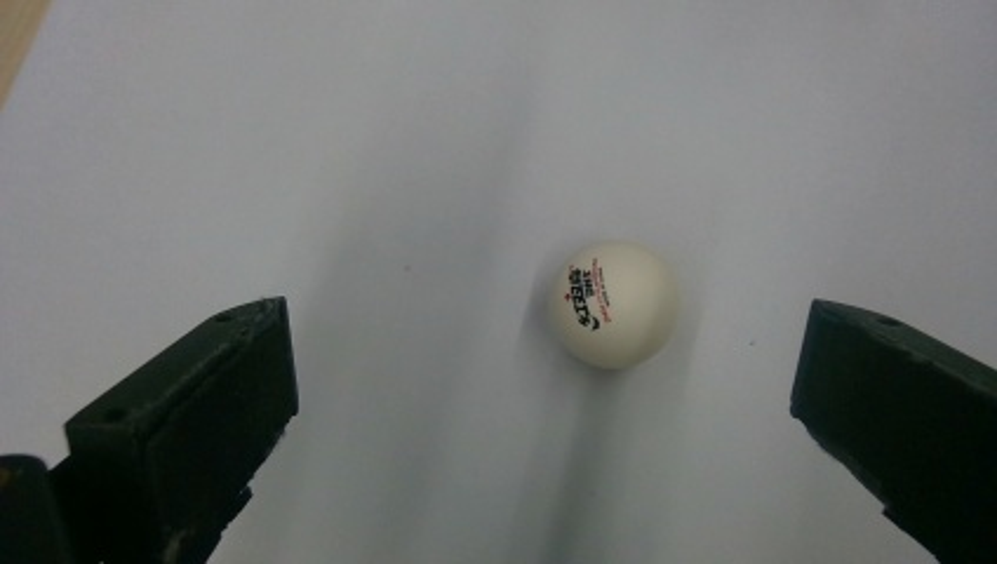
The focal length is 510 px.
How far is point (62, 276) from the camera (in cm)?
23.9
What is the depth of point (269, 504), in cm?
19.6
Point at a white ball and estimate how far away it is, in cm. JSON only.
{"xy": [614, 297], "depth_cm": 14.7}
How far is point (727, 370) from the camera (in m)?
0.17
